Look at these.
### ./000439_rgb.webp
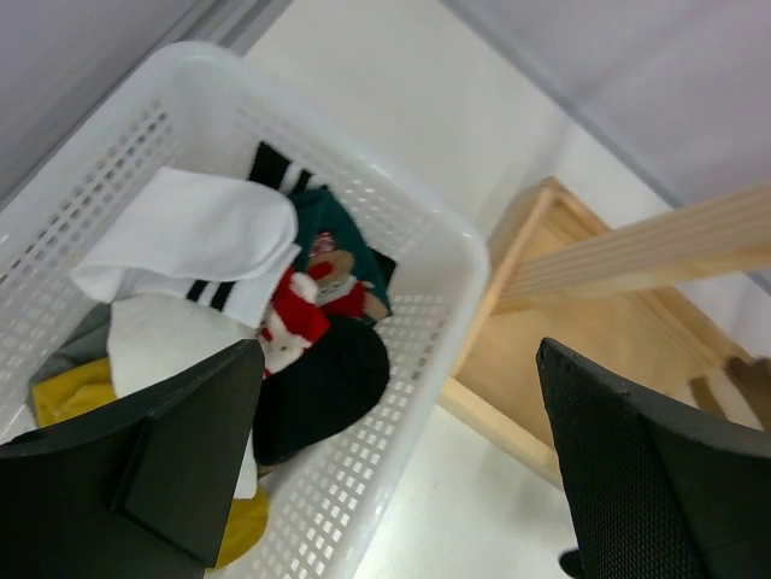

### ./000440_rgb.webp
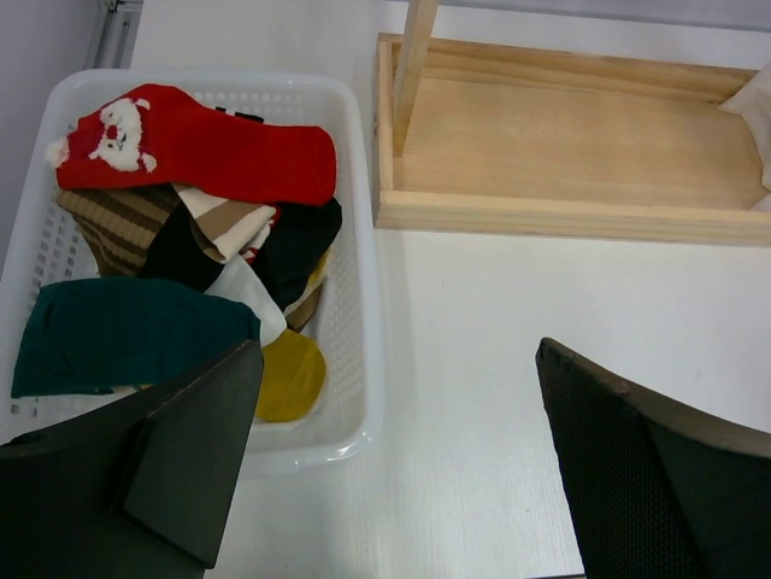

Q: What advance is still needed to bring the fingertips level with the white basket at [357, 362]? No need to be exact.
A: About 11 cm.
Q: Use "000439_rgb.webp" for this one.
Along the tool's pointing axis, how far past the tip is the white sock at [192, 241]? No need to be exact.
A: Approx. 15 cm.
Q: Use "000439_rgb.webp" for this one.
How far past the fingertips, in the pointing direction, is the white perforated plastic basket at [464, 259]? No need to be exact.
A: Something like 16 cm.
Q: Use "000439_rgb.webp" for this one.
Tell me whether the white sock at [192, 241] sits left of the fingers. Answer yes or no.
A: yes
